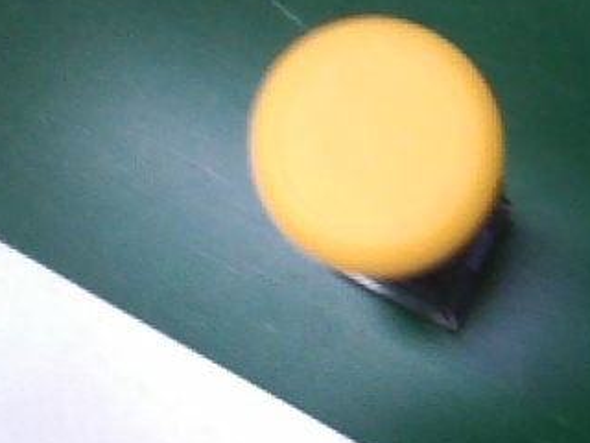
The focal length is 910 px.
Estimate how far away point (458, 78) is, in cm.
11.4
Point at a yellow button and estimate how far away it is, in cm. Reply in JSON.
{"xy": [375, 119], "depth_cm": 11.3}
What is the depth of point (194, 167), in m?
0.215
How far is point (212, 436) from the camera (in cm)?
27.4
